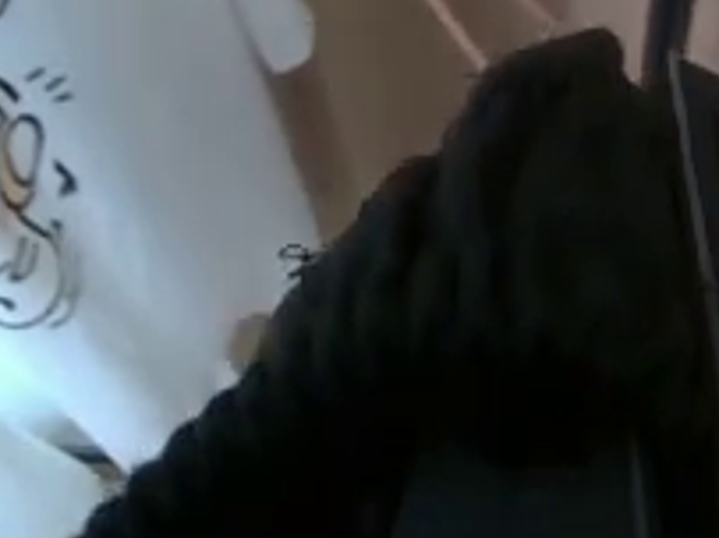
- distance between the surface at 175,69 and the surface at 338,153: 218 millimetres
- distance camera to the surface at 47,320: 761 millimetres
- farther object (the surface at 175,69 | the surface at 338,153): the surface at 338,153
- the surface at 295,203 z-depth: 941 millimetres
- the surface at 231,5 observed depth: 714 millimetres
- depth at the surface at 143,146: 785 millimetres
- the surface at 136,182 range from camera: 803 millimetres
